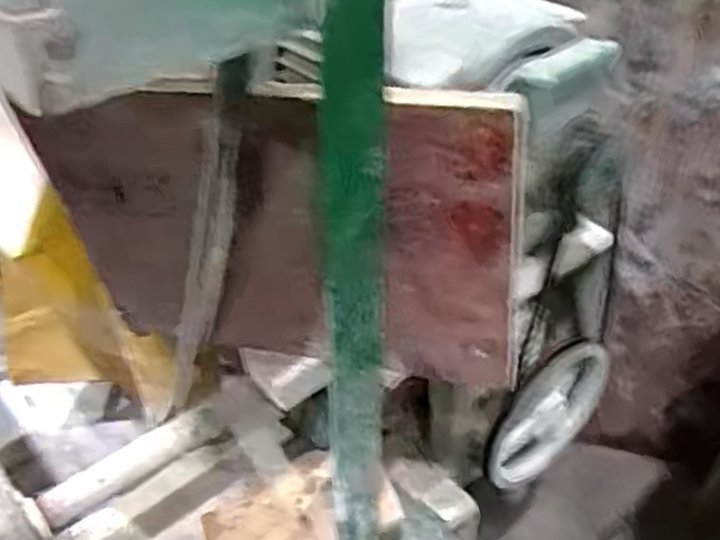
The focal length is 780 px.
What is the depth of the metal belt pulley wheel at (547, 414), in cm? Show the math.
Edges: (605, 346), (490, 481)
Real size ≈ 21.7 cm
Size in the image = √((605 - 490)² + (481 - 346)²) = 177 px
Depth = focal length × real size / size in the image = 780 × 21.7 / 177 = 95.6 cm
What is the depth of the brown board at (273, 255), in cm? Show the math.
Edges: (16, 116), (521, 149)
Real size ≈ 41.7 cm
Size in the image = √((521 - 16)² + (149 - 116)²) = 506 px
Depth = focal length × real size / size in the image = 780 × 41.7 / 506 = 64.3 cm
